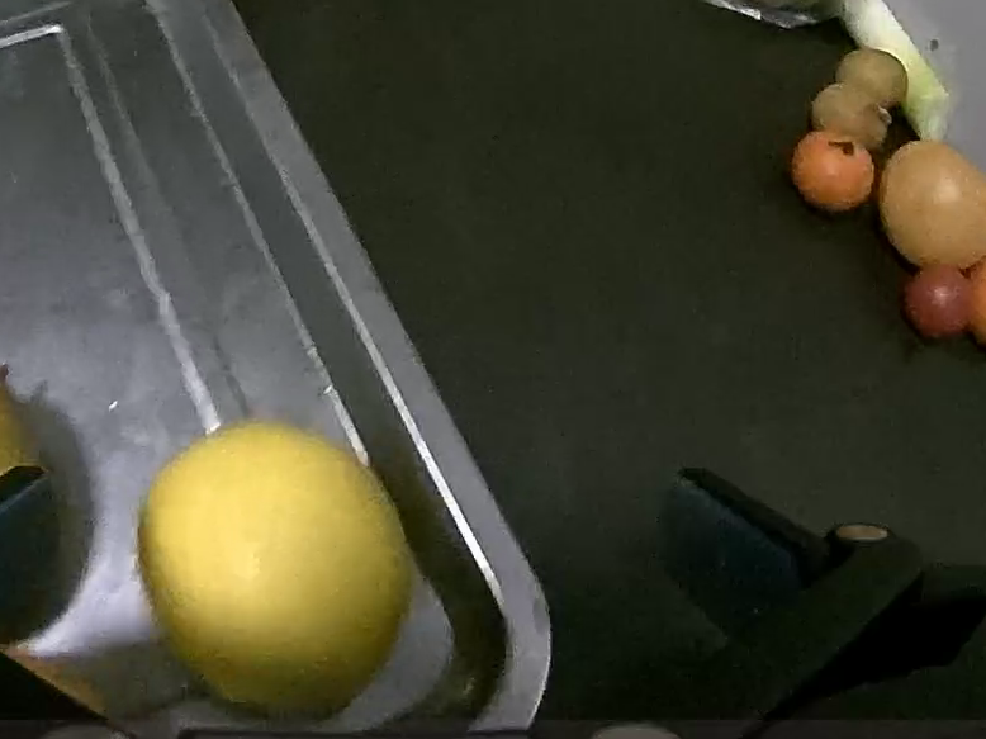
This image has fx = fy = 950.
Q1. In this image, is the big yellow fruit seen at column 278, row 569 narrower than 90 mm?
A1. Yes.

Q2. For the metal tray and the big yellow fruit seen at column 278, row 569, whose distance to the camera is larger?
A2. The metal tray.

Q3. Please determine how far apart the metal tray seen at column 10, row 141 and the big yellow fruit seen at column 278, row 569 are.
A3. 167 mm.

